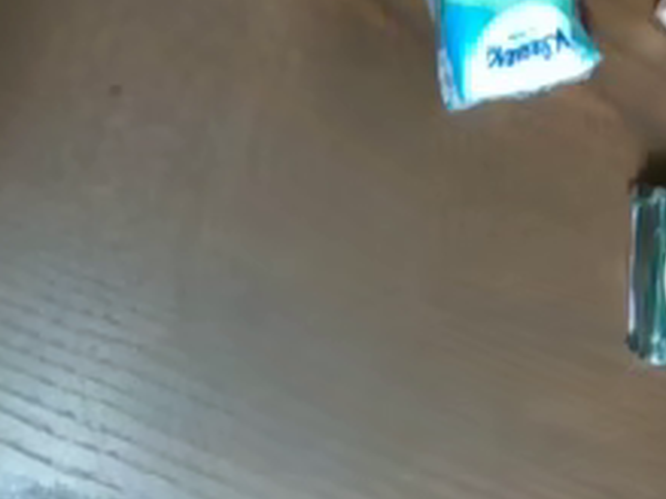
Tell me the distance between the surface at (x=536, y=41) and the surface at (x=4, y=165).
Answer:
Approx. 177 mm
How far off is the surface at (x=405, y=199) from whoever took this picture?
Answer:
Approx. 345 mm
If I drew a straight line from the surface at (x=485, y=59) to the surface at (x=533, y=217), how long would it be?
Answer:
Approx. 66 mm
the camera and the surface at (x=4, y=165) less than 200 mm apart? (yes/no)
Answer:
No
